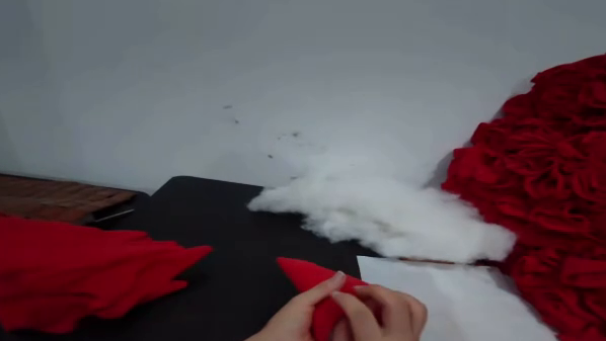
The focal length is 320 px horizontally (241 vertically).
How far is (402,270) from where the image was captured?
49.5cm

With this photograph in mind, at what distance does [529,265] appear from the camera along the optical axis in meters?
0.451

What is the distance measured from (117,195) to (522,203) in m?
0.685

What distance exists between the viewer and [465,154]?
2.132 feet

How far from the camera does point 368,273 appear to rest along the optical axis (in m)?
0.472

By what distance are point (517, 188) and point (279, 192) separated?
40.4 cm

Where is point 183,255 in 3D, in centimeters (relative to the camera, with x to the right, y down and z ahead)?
(-15.1, 14.4, 39.3)

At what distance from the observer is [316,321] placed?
259 millimetres

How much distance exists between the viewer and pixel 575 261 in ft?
1.313

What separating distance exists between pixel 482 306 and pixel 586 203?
24.2 cm

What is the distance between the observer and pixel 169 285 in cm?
36.3

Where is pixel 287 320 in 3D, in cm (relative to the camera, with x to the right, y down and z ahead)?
(-1.5, 18.0, 25.8)

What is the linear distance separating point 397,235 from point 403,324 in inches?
12.43

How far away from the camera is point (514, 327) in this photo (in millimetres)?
382

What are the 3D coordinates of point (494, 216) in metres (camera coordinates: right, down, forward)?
(0.331, 0.105, 0.521)

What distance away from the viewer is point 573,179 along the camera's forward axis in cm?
42.4
